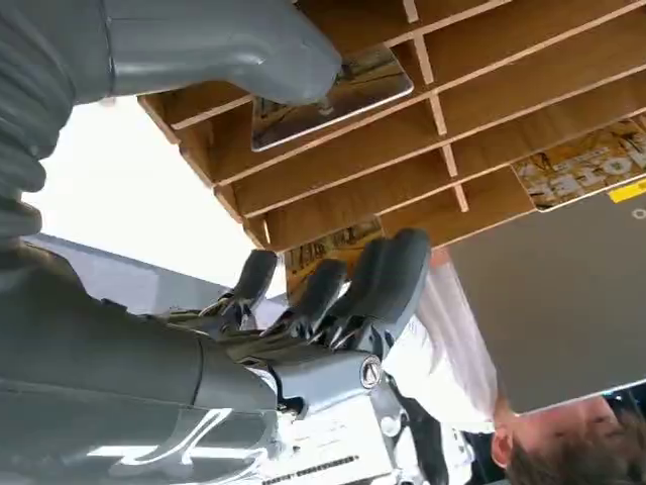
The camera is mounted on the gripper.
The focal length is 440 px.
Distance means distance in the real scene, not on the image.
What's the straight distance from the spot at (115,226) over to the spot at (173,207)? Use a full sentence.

Going straight from the spot at (115,226) to the spot at (173,207) covers 5.2 cm.

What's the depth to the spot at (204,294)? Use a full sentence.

From where the picture was taken, the spot at (204,294) is about 156.2 cm away.

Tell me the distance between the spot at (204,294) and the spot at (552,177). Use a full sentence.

The vector from the spot at (204,294) to the spot at (552,177) has a length of 148.5 cm.

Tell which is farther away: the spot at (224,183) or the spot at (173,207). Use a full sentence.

Given the spot at (224,183) and the spot at (173,207), the farther one from the lens is the spot at (173,207).

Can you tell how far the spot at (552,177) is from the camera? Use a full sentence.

The distance between the lens and the spot at (552,177) is 18.7 cm.

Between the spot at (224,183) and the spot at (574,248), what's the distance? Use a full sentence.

Measured point to point, the spot at (224,183) and the spot at (574,248) are 29.5 cm apart.

